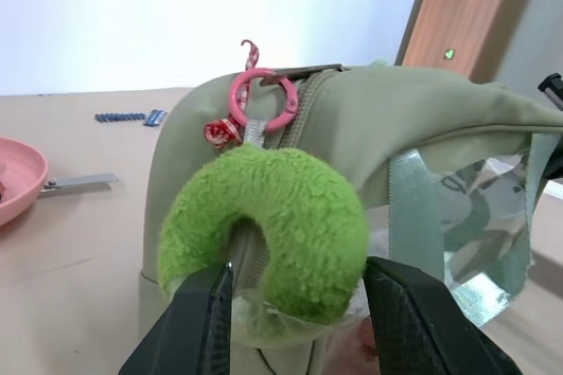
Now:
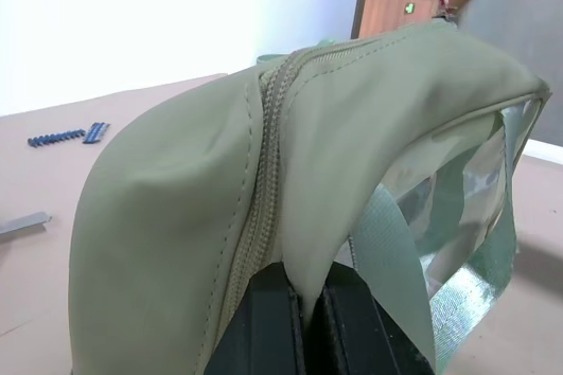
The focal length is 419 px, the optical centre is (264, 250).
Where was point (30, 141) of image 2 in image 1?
[97, 116]
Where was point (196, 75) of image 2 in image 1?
hidden
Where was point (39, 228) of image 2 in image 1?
[106, 186]
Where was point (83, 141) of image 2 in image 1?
[143, 123]
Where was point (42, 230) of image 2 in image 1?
[108, 189]
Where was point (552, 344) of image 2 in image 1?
[551, 346]
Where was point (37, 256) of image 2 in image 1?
[104, 208]
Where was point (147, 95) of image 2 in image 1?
hidden
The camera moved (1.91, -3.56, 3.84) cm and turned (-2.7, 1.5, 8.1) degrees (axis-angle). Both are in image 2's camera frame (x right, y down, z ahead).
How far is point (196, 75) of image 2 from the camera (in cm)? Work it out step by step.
Match in image 1: hidden, so can't triangulate
Depth by eye ≈ 78.6 cm
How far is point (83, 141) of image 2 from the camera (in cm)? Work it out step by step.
Match in image 1: (143, 123)
Lens distortion: small
Corrected for the turn = (143, 123) rotated by (2.7, -1.5, -8.1) degrees = (111, 120)
Parallax in x = 111 − 83 = 28 px
Pixels from centre = 111 − 264 = -153 px
Depth = (focal length × move right − pixels from centre × move ahead) ÷ parallax = (419 × 1.91 − (-153) × 3.84) ÷ 28 = (800.29 − (-587.52)) ÷ 28 = 1387.81 ÷ 28 = 49.6 cm
